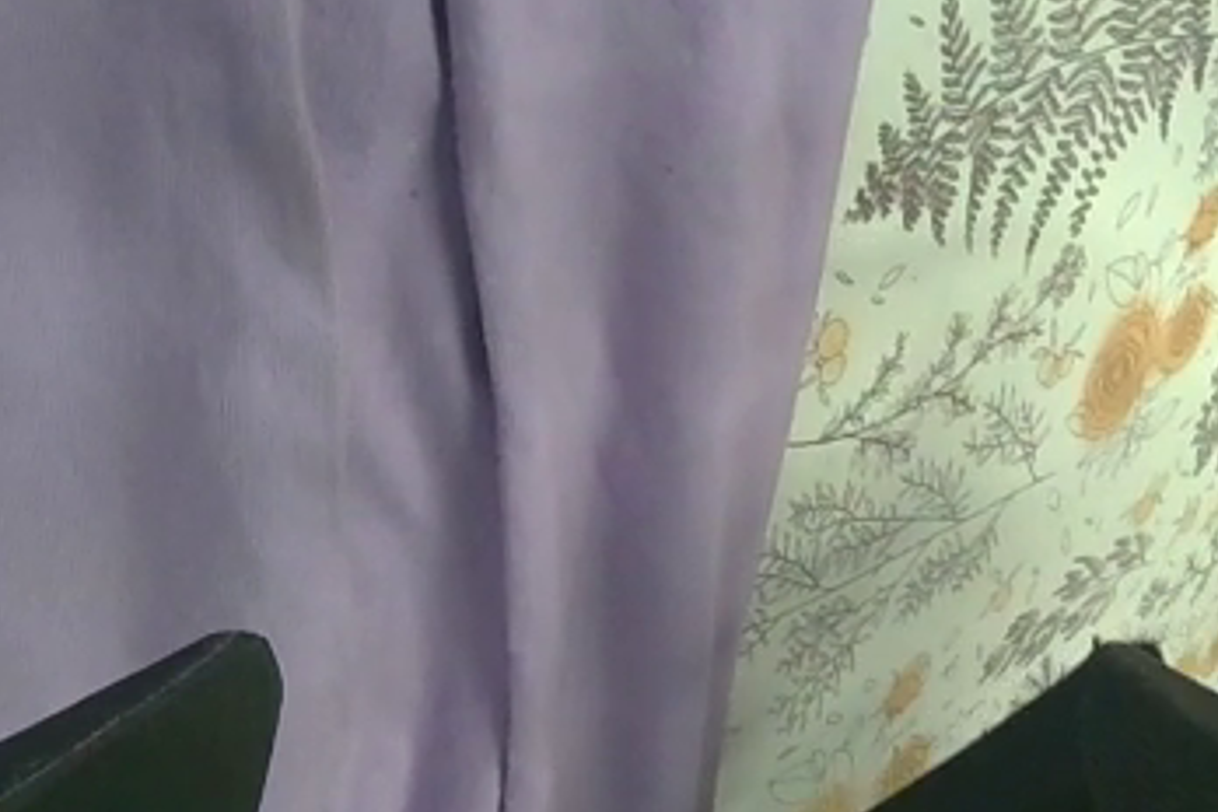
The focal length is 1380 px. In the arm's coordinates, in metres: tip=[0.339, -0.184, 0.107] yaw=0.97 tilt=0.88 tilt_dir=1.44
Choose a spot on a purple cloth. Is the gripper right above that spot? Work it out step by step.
Purple cloth: at (211, 124)
Spot straight below the gripper: (238, 421)
Gap right in the image ~ 0.002 m
Gap up in the image ~ 0.043 m
Image right, in the arm's axes = (cos(yaw), sin(yaw)) = (cos(0.97), sin(0.97)) = (0.565, 0.825)
Image up, in the arm's axes = (-sin(yaw), cos(yaw)) = (-0.825, 0.565)
Move = gap right * image right + gap up * image up = 0.002 * (0.565, 0.825) + 0.043 * (-0.825, 0.565) = (-0.034, 0.026) m
Target = tip + move = (0.339, -0.184) + (-0.034, 0.026) = (0.305, -0.158) m
Length of the move = sqrt((-0.034)**2 + 0.026**2) = 0.043 m
Lined up (within 0.02 m)? 0.043 >= 0.02, so no
